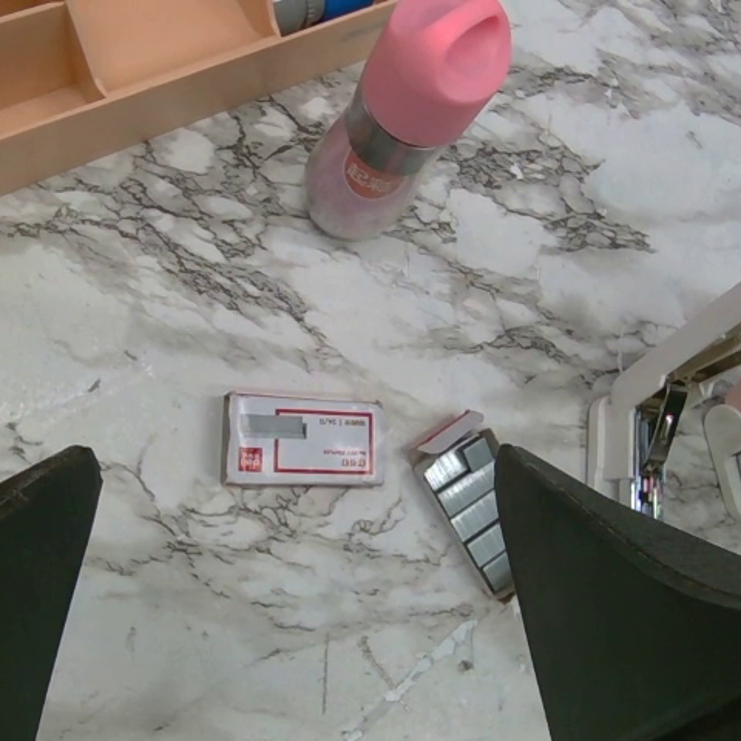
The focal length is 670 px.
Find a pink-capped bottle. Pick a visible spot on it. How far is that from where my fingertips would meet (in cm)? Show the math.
Where the fingertips would meet: pixel (294, 463), depth ≈ 14.9 cm
Pink-capped bottle: pixel (442, 54), depth ≈ 19.7 cm
Ahead = object depth - fingertip depth = 19.7 - 14.9 = 4.8 cm
Right of the fingertips ≈ 4.1 cm
Down from the fingertips ≈ -11.5 cm
Distance = √(ahead² + right² + down²) = √(4.8² + 4.1² + (-11.5)²) = 13.1 cm
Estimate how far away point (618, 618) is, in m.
0.089
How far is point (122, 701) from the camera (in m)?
0.263
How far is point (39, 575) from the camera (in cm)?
11.6
